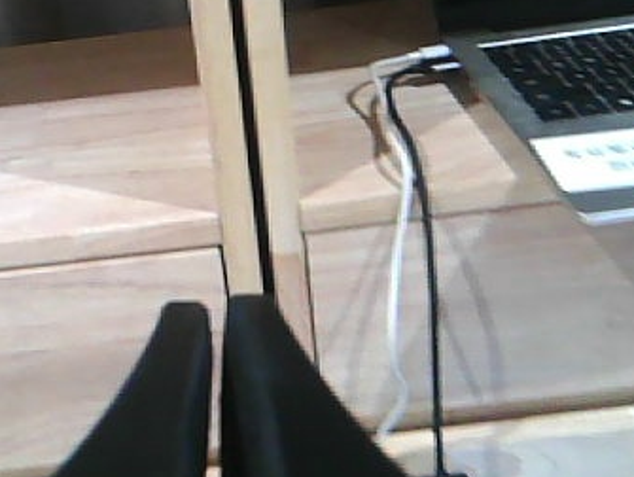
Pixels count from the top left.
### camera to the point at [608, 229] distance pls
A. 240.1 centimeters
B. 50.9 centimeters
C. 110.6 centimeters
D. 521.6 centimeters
B

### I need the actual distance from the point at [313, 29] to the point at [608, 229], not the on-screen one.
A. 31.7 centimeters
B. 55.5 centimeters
A

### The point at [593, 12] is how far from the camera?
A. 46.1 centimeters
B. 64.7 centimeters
B

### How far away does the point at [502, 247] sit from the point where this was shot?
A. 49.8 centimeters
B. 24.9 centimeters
A

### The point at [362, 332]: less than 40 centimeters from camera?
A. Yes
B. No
B

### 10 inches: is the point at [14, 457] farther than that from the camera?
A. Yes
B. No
A

